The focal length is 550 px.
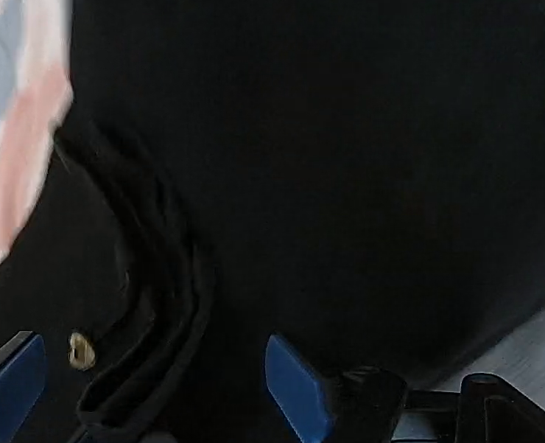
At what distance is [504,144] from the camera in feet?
0.345

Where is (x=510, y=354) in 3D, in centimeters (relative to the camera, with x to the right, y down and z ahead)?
(5.5, 2.9, 11.5)

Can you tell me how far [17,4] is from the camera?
15.21 inches

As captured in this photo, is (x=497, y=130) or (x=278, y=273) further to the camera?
(x=278, y=273)

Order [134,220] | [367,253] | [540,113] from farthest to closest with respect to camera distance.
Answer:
[134,220], [367,253], [540,113]

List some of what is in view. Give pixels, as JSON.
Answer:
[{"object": "charm", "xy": [79, 349]}, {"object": "garment", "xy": [411, 51]}]

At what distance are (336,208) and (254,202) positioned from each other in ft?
0.086

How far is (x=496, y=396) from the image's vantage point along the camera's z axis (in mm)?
90

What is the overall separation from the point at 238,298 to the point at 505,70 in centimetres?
9.4

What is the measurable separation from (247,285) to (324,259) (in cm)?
2.7

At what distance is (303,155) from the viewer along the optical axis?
14.0 cm

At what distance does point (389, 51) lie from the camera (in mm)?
120

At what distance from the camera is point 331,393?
0.099 meters

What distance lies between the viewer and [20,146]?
34.6cm

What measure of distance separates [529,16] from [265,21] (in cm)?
7.8

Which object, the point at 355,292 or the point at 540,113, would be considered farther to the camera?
the point at 355,292

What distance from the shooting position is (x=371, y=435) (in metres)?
0.078

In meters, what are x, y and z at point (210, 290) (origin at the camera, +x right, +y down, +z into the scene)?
(-0.018, 0.021, 0.164)
